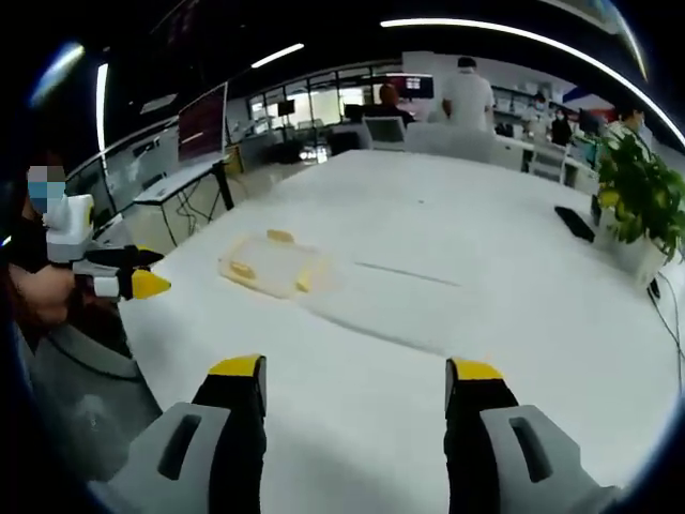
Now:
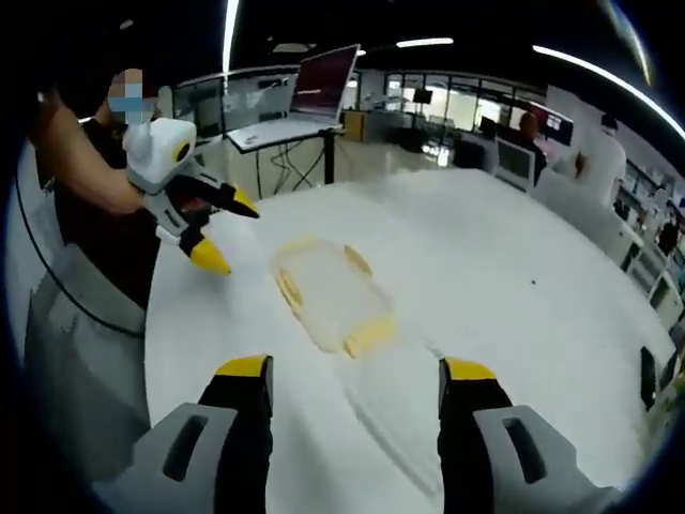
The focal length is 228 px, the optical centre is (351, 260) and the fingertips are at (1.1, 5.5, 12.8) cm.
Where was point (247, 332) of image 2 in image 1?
[223, 319]
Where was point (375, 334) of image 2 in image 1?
[316, 273]
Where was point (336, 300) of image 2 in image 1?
[277, 266]
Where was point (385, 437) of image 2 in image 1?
[358, 325]
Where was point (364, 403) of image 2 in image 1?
[331, 313]
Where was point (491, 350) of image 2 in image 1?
[415, 254]
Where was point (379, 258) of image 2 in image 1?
[296, 231]
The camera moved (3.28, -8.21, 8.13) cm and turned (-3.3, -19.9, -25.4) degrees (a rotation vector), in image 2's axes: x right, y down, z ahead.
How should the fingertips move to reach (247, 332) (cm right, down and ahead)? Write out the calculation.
Same point in image 1: (223, 319)
Lens distortion: too large to triangulate
Estimated depth ≈ 23.2 cm
Right of the camera ≈ -11.9 cm
Down from the camera ≈ 8.2 cm
Offset = (right, down, depth) − fingertips = (-11.9, 8.2, 23.2) − (1.1, 5.5, 12.8) = (-13.0, 2.7, 10.4) cm
Between the fingers? no
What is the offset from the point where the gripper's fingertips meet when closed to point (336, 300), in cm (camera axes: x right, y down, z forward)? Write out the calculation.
Same point in image 1: (277, 266)
Lens distortion: small
Corrected for the turn = (277, 266) rotated by (3.3, 19.9, 25.4) degrees = (363, 239)
Parallax in y = 239 − 300 = -61 px
Pixels from centre = 239 − 260 = -21 px
Depth = (focal length × move down − pixels from centre × move ahead) ÷ parallax = (228 × (-8.21) − (-21) × 8.13) ÷ (-61) = (-1871.88 − (-170.73)) ÷ (-61) = -1701.15 ÷ (-61) = 27.9 cm
Right of the camera = (x − centre x) × depth ÷ focal length = (336 − 351) × 27.9 ÷ 228 = -1.8 cm
Down from the camera = (y − centre y) × depth ÷ focal length = (300 − 260) × 27.9 ÷ 228 = 4.9 cm
Offset = (right, down, depth) − fingertips = (-1.8, 4.9, 27.9) − (1.1, 5.5, 12.8) = (-2.9, -0.6, 15.1) cm
Between the fingers? no
